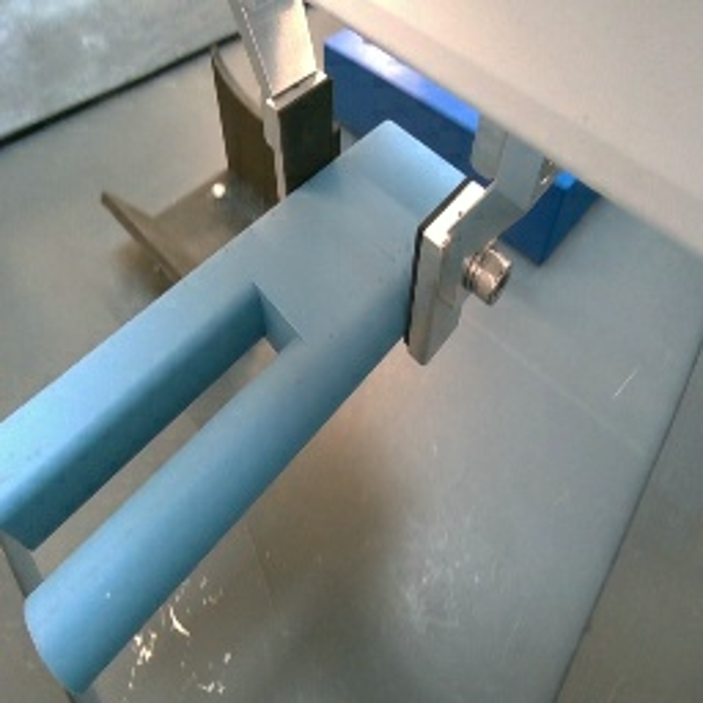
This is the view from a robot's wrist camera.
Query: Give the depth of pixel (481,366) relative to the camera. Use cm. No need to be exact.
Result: about 26 cm
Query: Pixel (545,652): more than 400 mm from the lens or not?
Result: no
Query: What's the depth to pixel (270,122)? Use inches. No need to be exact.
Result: about 6 in
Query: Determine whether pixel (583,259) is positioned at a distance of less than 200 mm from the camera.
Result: no
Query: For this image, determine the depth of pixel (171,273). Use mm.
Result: about 245 mm
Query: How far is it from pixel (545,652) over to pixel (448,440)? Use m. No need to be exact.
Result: about 0.08 m
